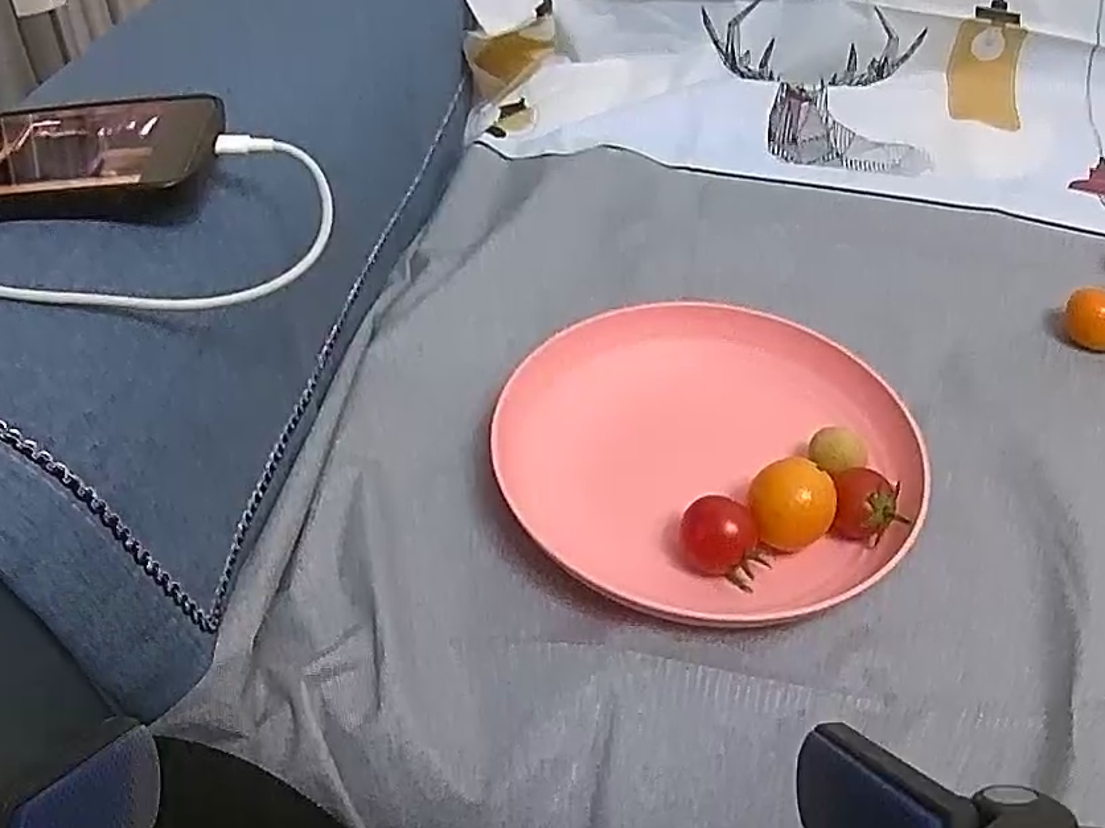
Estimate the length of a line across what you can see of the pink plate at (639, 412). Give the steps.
Physical size: about 19.9 cm
Opposite edges: (494, 413), (925, 516)
Size in pixels = sqrt((925 - 494)^2 + (516 - 413)^2) = 443 px
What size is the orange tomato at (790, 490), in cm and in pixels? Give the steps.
Physical size: about 3.8 cm
Opposite edges: (779, 460), (809, 544)
Size in pixels = sqrt((809 - 779)^2 + (544 - 460)^2) = 89 px
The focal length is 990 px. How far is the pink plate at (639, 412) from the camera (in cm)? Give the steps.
Distance = focal length * physical size / size in pixels = 990 * 19.9 / 443 = 44.5 cm
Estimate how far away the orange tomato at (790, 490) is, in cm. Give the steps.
Distance = focal length * physical size / size in pixels = 990 * 3.8 / 89 = 42.3 cm
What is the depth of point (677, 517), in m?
0.424
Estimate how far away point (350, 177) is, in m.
0.485
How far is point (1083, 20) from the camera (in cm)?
61.8
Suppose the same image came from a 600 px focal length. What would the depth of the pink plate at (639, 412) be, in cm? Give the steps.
Distance = focal length * physical size / size in pixels = 600 * 19.9 / 443 = 27.0 cm
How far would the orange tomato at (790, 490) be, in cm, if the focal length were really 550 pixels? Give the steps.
Distance = focal length * physical size / size in pixels = 550 * 3.8 / 89 = 23.5 cm
